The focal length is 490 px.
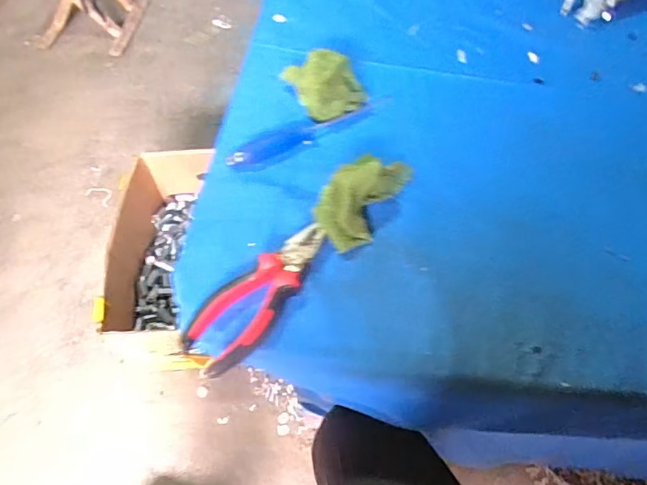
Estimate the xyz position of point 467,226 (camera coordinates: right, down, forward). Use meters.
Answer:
(0.138, -0.015, 0.462)

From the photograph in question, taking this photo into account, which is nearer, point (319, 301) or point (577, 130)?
point (319, 301)

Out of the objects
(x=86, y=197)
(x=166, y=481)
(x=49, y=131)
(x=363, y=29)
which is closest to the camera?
(x=363, y=29)

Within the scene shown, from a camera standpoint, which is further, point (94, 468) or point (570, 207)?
point (94, 468)

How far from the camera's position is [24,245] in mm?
1207

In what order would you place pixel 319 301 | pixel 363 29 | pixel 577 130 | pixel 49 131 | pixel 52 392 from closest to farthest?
1. pixel 319 301
2. pixel 577 130
3. pixel 363 29
4. pixel 52 392
5. pixel 49 131

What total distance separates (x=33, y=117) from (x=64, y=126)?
105 mm

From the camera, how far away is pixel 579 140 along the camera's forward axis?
0.517 metres

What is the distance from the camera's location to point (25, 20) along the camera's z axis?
5.478ft

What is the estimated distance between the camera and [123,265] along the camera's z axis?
3.226 feet

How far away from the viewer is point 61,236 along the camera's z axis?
1.219 metres

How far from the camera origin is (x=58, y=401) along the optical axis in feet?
3.408

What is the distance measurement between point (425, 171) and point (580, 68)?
275 mm

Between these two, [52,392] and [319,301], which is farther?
[52,392]

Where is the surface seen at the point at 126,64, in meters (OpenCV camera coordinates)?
(-0.604, -0.547, 1.550)

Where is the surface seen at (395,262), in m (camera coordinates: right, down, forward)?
(0.065, 0.018, 0.437)

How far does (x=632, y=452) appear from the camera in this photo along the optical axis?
2.911 ft

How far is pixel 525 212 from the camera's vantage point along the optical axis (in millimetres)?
472

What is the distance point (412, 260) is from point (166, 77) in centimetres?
133.7

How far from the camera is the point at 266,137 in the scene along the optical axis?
0.517 m

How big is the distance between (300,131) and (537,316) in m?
0.298

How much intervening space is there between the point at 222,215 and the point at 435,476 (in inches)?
13.35

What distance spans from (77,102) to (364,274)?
135.8 cm
